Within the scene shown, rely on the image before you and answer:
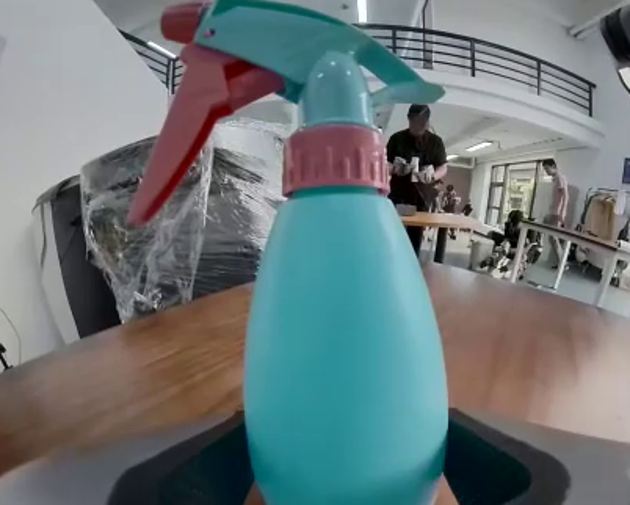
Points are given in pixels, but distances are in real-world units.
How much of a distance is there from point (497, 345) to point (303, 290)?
244mm

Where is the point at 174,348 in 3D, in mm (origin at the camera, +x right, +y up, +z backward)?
(-140, -89, -207)

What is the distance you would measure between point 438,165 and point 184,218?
81.59 inches

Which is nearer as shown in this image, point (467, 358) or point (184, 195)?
point (467, 358)

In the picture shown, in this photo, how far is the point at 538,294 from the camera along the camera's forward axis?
299 mm

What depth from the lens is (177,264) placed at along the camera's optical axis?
40.8 cm

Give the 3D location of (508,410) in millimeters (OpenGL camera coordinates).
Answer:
(137, -109, -111)

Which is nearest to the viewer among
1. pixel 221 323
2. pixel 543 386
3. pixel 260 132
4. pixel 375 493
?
pixel 375 493

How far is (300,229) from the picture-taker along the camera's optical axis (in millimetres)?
60

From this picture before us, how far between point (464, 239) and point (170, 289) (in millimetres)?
4003

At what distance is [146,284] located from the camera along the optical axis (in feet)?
1.513

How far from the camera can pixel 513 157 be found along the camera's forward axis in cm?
388.4

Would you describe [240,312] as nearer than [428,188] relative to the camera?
Yes

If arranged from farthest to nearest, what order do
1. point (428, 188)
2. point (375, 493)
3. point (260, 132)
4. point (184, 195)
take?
point (428, 188), point (260, 132), point (184, 195), point (375, 493)

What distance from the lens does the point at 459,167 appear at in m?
4.491

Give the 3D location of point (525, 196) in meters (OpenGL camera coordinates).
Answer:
(4.174, 1.332, -3.742)

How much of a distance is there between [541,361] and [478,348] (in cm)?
6.8

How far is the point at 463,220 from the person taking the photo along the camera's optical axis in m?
1.407

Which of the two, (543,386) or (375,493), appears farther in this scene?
(543,386)

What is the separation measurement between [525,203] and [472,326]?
5464 millimetres

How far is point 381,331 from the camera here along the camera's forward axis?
0.162ft

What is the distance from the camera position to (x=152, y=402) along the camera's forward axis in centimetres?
14.1

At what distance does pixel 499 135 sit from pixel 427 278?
5131 millimetres
